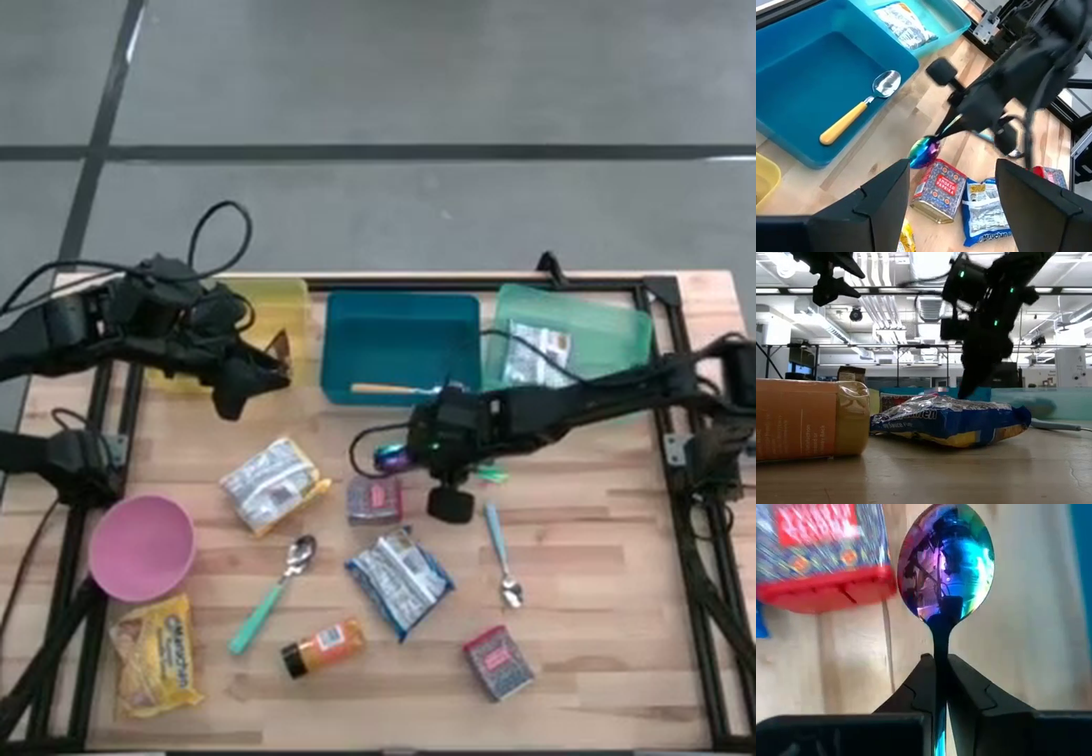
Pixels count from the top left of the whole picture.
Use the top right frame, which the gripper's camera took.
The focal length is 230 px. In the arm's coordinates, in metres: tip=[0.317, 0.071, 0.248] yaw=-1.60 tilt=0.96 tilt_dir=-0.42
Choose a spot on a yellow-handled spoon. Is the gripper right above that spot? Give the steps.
Yellow-handled spoon: at (860, 108)
Where the gripper would land: (852, 223)
Offset right in the image ≈ -0.020 m (measured parallel to the ground, though from here the point appears right of the landing spot)
Offset up in the image ≈ 0.176 m
Image right, in the arm's axes = (cos(yaw), sin(yaw)) = (cos(-1.60), sin(-1.60)) = (-0.029, -1.000)
Image up, in the arm's axes = (-sin(yaw), cos(yaw)) = (1.000, -0.029)
Move = offset right × image right + offset up × image up = -0.020 × (-0.029, -1.000) + 0.176 × (1.000, -0.029) = (0.177, 0.015) m
New position = tip + move = (0.317, 0.071) + (0.177, 0.015) = (0.494, 0.086) m
Length of the move = √(0.177² + 0.015²) = 0.178 m
Lined up (within 0.02 m)? 0.178 ≥ 0.02, so no
